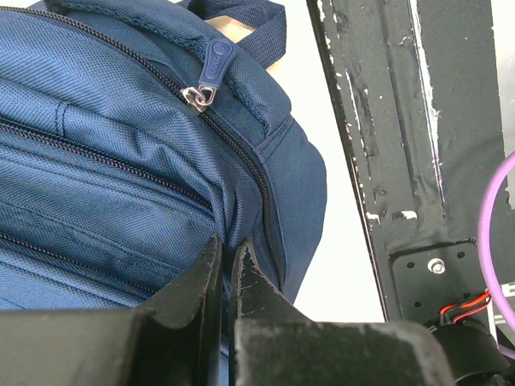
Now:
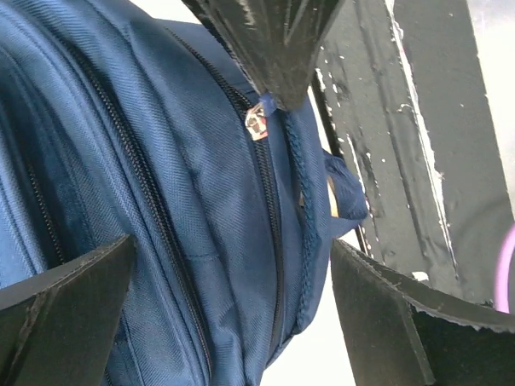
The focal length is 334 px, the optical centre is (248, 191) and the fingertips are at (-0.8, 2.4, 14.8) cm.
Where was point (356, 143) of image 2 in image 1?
[354, 79]
